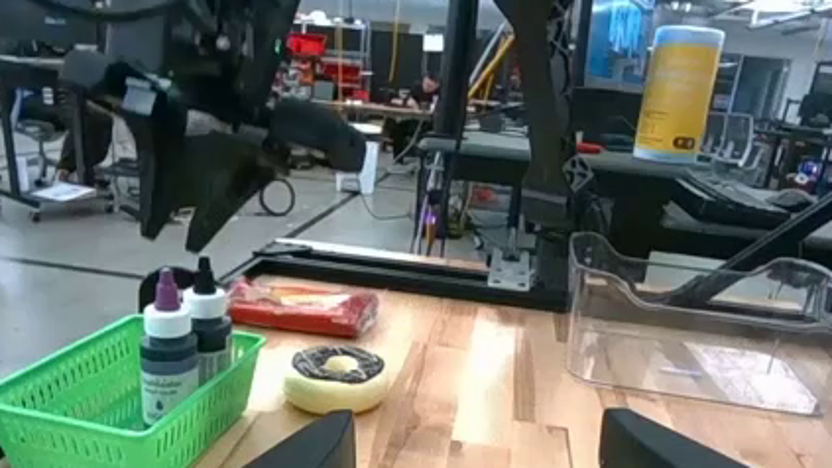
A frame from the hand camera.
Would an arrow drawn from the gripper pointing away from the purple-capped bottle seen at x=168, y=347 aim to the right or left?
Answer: right
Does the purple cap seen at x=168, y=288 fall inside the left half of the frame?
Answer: yes
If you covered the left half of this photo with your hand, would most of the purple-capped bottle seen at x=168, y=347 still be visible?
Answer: no
